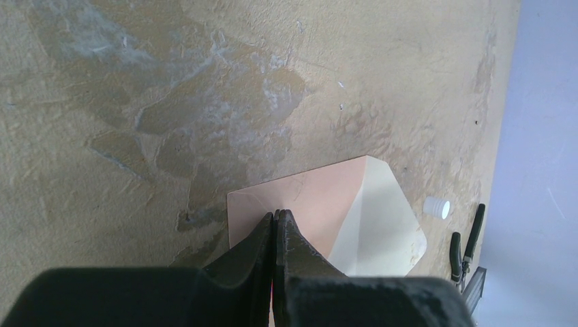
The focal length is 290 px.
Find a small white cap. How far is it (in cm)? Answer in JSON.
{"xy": [436, 206], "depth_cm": 30.0}
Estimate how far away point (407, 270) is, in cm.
31.1
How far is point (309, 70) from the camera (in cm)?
15.2
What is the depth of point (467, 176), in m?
0.416
